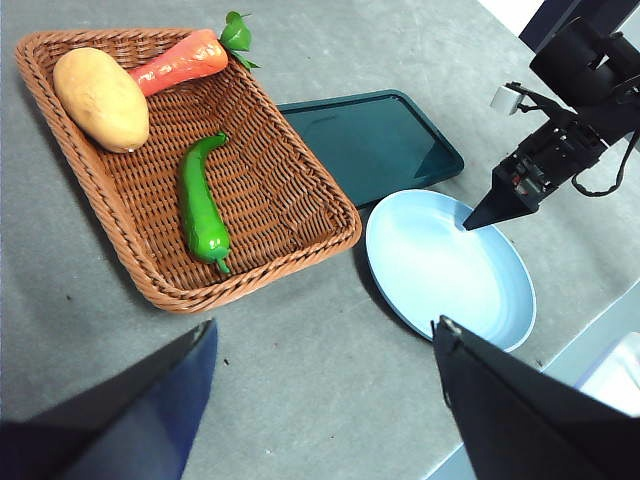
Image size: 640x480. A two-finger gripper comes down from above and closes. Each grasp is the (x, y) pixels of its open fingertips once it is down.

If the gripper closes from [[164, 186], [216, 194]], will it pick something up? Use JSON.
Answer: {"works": true}

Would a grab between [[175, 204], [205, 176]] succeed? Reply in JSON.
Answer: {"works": false, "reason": "too_narrow"}

